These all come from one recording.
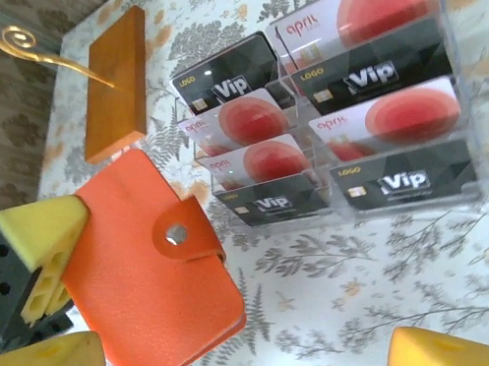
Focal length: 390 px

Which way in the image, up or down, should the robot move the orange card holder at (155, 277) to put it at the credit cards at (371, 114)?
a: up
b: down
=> a
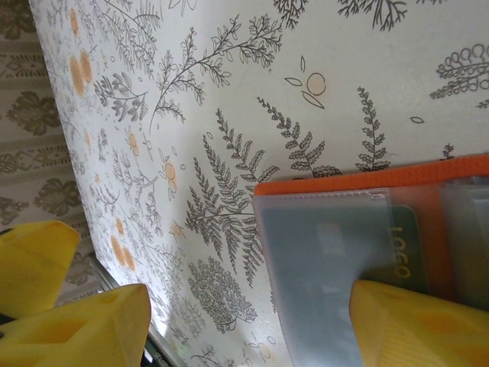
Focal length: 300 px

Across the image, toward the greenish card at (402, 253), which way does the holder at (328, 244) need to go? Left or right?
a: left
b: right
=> b
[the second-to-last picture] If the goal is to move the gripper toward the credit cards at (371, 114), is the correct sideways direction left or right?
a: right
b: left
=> a
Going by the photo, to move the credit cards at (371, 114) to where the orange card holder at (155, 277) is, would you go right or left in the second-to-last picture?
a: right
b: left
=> b
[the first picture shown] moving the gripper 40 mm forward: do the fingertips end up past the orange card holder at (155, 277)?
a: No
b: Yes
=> a
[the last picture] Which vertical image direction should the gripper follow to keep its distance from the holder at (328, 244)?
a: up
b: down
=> b
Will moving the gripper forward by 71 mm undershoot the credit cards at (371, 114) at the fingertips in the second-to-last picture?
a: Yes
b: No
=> a
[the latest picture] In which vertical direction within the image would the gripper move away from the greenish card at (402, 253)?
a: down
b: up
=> a
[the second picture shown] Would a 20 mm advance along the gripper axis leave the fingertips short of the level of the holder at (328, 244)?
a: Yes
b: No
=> b
